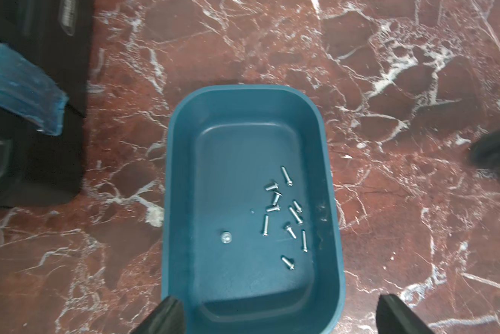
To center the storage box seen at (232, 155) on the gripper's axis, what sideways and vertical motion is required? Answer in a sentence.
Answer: It's 5.9 centimetres to the left and 5.0 centimetres down.
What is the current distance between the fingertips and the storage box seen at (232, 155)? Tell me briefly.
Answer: About 24.2 centimetres straight-line.
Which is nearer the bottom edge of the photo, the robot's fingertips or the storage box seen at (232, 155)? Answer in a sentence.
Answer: The robot's fingertips are closer to the bottom edge than the storage box seen at (232, 155).
